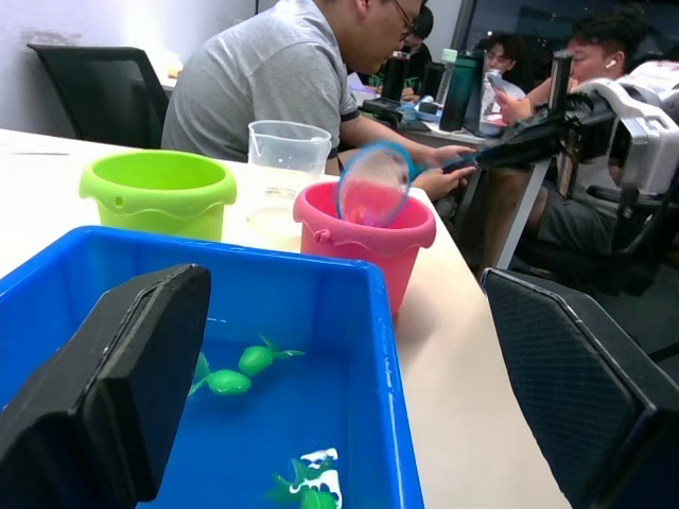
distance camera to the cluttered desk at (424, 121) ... 142.4 cm
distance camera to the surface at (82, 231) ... 26.0 cm
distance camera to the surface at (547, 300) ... 7.3 cm
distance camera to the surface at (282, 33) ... 83.8 cm
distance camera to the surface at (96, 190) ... 29.6 cm
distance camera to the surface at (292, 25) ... 84.3 cm
